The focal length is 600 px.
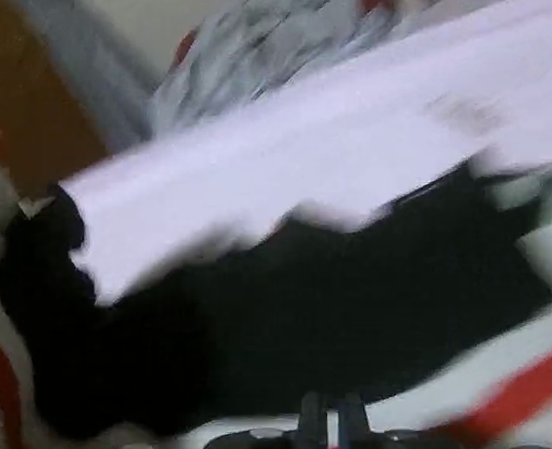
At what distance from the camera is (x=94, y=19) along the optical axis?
6.347ft

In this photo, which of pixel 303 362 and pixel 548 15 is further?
pixel 548 15

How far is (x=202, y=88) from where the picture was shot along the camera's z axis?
1.319 meters

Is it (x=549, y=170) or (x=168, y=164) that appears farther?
(x=168, y=164)

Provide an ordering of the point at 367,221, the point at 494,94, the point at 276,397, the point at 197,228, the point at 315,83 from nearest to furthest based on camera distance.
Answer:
the point at 276,397 → the point at 367,221 → the point at 494,94 → the point at 197,228 → the point at 315,83

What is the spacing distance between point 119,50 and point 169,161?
5.284ft

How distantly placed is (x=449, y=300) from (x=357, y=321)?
0.042m

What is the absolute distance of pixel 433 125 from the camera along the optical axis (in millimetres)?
350

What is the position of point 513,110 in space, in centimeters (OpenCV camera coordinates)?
(13.4, -6.7, 31.8)

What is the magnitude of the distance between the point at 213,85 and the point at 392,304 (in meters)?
1.137

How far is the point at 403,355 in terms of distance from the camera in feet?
0.732

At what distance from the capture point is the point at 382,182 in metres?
0.338

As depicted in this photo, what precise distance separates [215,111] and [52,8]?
95.8 centimetres

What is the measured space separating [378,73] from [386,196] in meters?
0.150

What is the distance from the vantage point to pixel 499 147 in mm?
303

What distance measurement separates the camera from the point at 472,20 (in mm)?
421

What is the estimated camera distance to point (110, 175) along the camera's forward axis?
60.8cm

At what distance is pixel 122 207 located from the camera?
528 millimetres

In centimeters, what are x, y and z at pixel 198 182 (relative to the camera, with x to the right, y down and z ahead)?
(-6.2, -3.4, 47.4)

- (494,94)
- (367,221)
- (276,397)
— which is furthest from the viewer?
(494,94)

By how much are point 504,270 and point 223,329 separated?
146 mm

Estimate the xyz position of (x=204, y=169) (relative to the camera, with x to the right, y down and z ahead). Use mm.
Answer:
(-59, -45, 487)

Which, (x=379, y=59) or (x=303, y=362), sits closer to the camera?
(x=303, y=362)
